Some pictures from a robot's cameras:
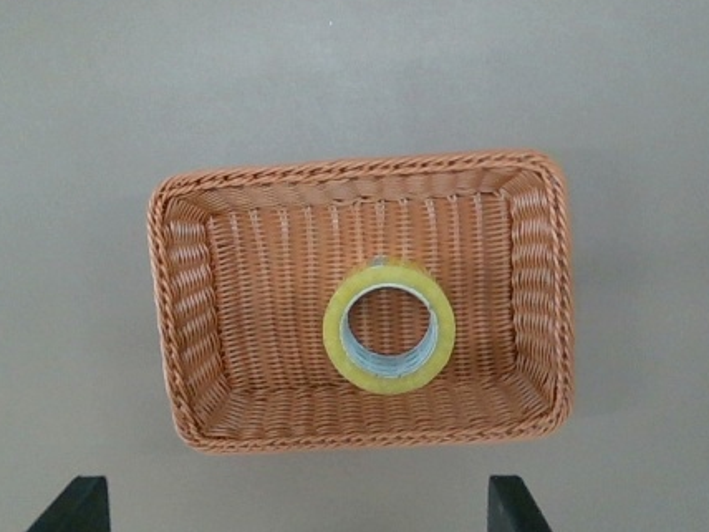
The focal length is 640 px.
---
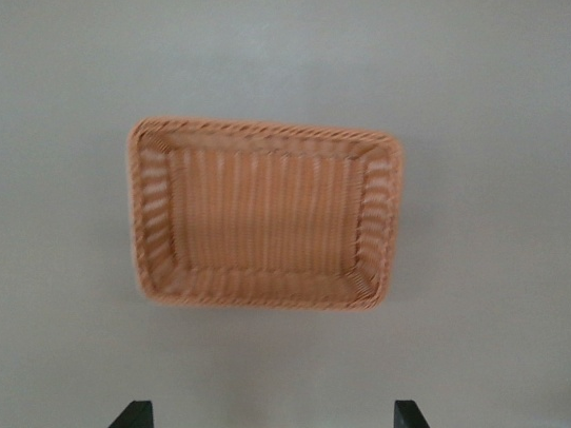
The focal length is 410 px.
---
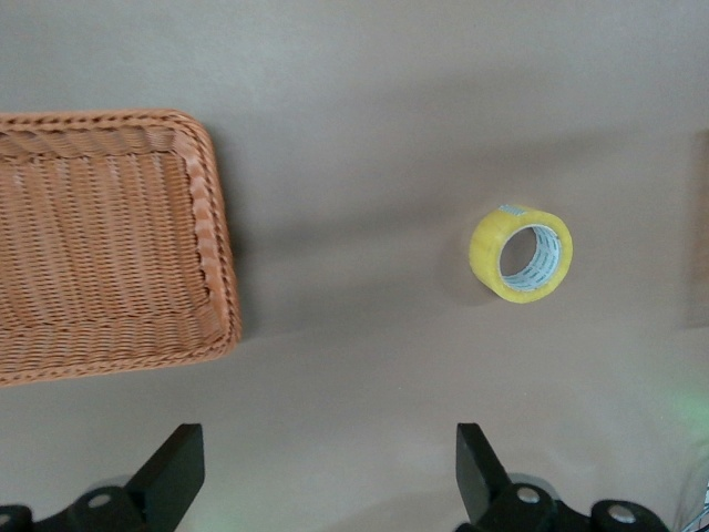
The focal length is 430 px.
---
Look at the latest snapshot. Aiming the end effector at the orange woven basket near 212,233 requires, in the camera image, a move up.
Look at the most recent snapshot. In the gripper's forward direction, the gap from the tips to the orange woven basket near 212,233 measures ten inches.
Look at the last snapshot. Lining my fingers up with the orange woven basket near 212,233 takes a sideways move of five inches left.
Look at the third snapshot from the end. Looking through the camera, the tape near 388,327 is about twenty-three inches away.
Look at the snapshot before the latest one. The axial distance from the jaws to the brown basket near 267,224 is seventeen inches.
